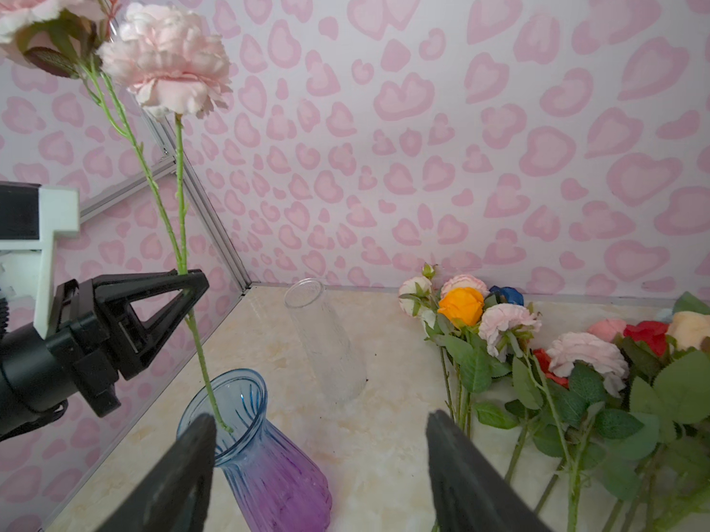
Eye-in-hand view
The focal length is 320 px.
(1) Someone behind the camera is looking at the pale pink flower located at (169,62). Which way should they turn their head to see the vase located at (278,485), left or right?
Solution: Right.
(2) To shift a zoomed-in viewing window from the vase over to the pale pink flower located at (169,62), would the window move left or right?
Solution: Left.
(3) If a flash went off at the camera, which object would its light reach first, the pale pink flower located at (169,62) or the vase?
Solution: The pale pink flower.
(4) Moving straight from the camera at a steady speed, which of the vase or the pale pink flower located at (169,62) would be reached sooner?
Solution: The pale pink flower.
